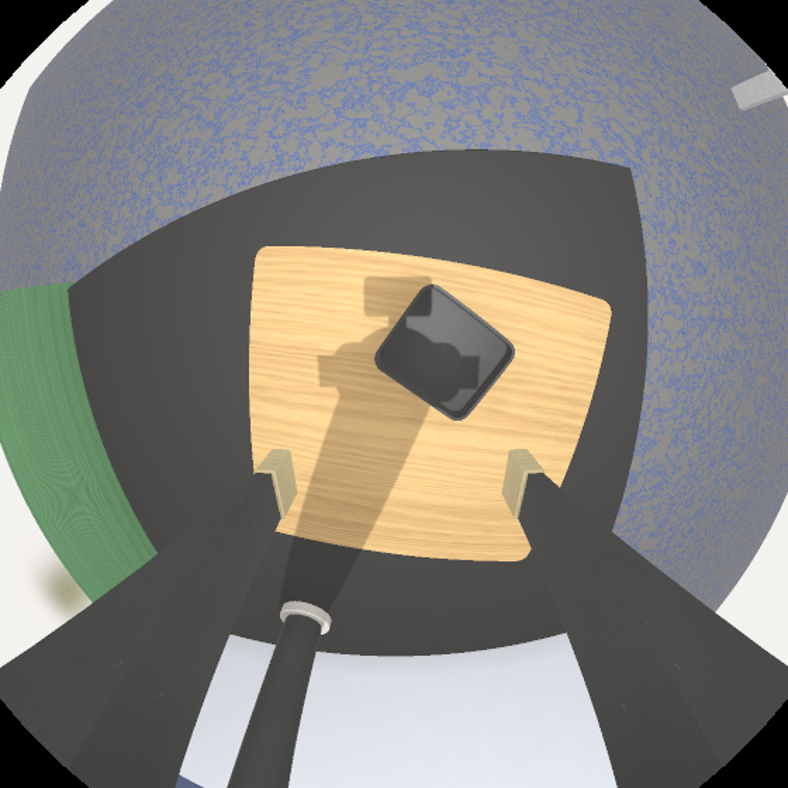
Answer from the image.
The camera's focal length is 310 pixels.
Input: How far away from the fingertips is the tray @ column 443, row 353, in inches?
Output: I estimate 7.7 inches.
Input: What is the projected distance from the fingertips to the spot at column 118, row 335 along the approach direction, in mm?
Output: The spot at column 118, row 335: 211 millimetres.
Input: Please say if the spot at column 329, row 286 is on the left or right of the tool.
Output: Left, that's it.
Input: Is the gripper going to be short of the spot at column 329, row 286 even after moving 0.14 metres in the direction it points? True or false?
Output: true
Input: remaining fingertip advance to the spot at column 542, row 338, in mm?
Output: About 190 millimetres, forward only.
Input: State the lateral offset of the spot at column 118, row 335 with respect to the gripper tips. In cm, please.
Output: Just about 38.1 centimetres left.
